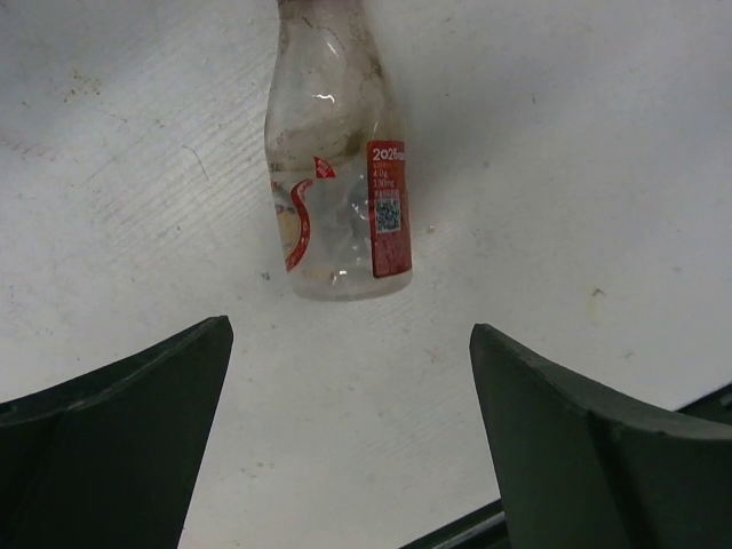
how about point (691, 40), is it farther than 30 centimetres from the camera
Write 1 for yes and 0 for no.
0
How far into the scene is point (693, 305), counting from the camera, in cm?
26.3
Estimate how far from the lens point (271, 82) is. (in cm)
19.8
Give me the range from the camera to point (390, 402). (in cm)
28.1
Which is closer to where the photo was taken from, point (92, 158) or point (74, 500)?
point (74, 500)
Checking: how far is point (166, 439) from my camera right now, in cm?
10.5
